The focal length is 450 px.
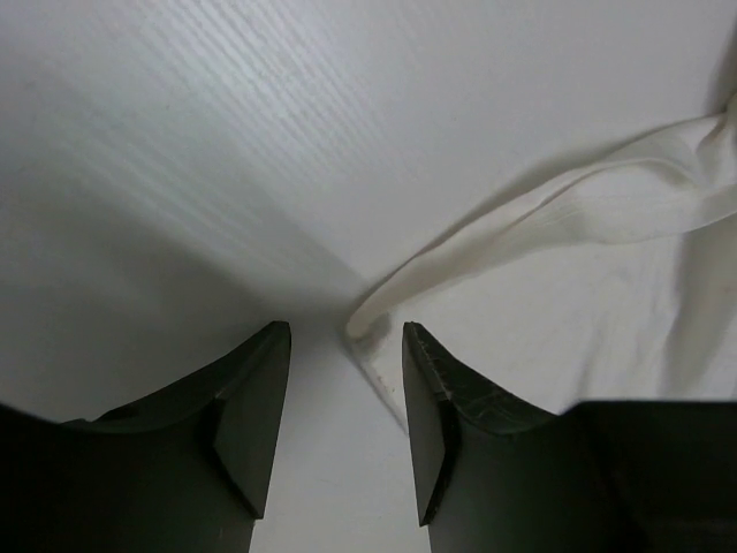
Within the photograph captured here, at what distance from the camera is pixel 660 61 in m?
0.196

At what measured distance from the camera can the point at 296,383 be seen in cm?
16.3

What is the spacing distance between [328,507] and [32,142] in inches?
6.92

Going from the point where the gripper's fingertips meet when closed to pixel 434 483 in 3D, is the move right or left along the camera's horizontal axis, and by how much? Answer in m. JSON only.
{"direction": "right", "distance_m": 0.020}

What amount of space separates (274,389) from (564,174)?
150mm

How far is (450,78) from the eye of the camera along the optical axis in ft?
0.481

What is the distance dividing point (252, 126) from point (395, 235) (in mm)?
62

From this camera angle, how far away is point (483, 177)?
0.170 metres

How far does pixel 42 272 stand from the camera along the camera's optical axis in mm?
110

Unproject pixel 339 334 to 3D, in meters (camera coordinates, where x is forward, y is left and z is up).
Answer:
(0.165, 0.007, -0.020)

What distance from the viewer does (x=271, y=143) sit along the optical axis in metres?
0.126

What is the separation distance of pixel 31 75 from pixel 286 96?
5.7 cm

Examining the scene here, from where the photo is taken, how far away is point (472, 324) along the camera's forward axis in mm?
200

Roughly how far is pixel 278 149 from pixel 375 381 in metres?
0.101

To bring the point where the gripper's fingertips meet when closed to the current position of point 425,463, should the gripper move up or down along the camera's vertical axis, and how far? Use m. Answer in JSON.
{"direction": "down", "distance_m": 0.024}

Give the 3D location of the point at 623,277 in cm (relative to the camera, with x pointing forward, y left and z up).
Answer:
(25.2, -14.8, 0.2)

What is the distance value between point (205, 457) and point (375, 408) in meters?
0.121

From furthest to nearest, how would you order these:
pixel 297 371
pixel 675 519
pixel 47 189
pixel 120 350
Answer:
pixel 297 371, pixel 120 350, pixel 47 189, pixel 675 519

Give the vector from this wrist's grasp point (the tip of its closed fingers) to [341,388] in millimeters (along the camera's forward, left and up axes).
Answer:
(26, 2, -25)

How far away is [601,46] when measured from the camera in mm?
175

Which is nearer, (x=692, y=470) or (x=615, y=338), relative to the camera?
(x=692, y=470)

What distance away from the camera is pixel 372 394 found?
186 mm

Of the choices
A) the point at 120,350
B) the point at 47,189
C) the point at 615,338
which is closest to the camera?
the point at 47,189

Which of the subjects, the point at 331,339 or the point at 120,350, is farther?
the point at 331,339

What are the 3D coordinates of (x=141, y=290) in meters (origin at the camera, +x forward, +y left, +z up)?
(0.124, 0.060, -0.003)

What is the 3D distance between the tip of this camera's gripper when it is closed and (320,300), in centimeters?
1.4

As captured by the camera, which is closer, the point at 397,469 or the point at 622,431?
the point at 622,431
